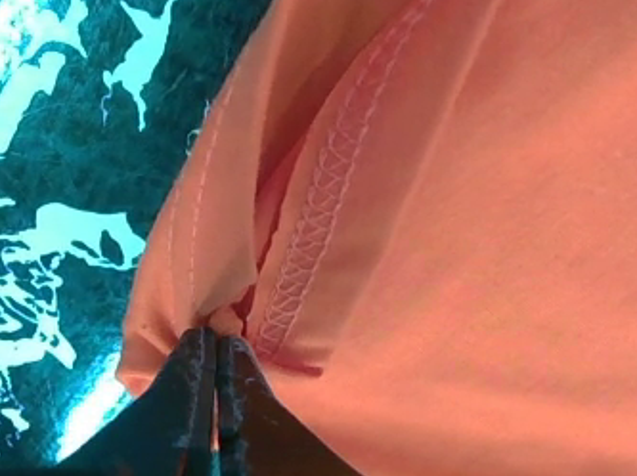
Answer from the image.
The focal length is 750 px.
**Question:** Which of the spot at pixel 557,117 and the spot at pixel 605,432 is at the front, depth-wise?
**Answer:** spot at pixel 557,117

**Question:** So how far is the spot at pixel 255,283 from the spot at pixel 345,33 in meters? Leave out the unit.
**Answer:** 0.050

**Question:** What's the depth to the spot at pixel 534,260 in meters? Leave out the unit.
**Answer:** 0.151

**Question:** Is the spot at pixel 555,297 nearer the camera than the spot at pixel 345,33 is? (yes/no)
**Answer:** no

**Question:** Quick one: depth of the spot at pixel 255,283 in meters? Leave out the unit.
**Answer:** 0.147

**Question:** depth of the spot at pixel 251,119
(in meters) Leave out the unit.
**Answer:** 0.131

